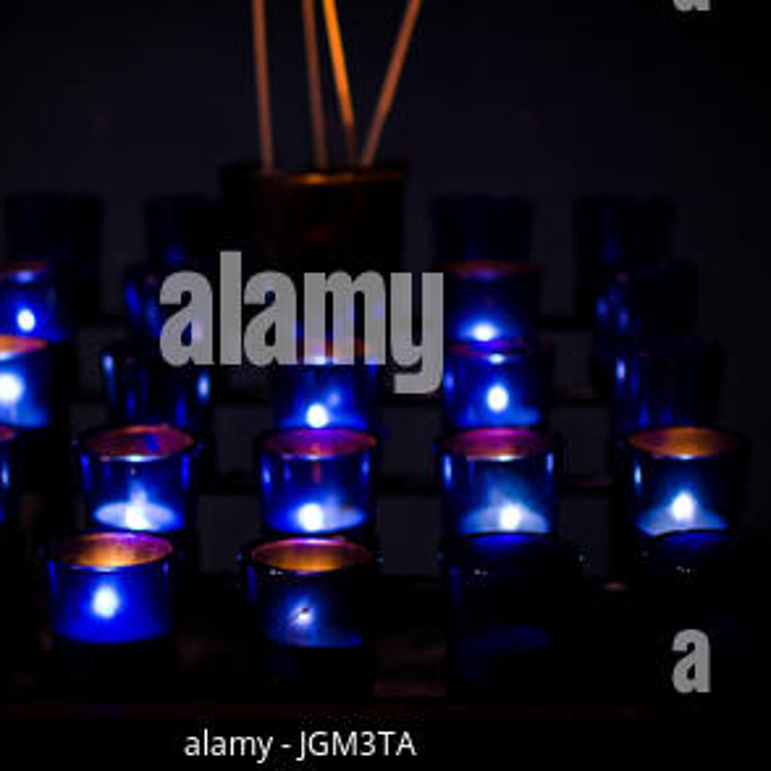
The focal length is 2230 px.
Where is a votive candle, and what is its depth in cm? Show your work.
Pixel: (683, 478)
Endpoints: (622, 486), (746, 468)
Size in pixels = sqrt((746 - 622)^2 + (486 - 468)^2) = 125 px
True size: about 6.0 cm
Distance = focal length * true size / size in pixels = 2230 * 6.0 / 125 = 107.0 cm
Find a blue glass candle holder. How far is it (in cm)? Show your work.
Pixel: (510, 609)
Endpoints: (496, 691), (520, 533)
Size in pixels = sqrt((520 - 496)^2 + (691 - 533)^2) = 160 px
True size: about 6.9 cm
Distance = focal length * true size / size in pixels = 2230 * 6.9 / 160 = 96.2 cm
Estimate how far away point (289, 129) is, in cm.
148.6
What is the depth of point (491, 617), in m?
0.965
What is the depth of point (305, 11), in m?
1.464
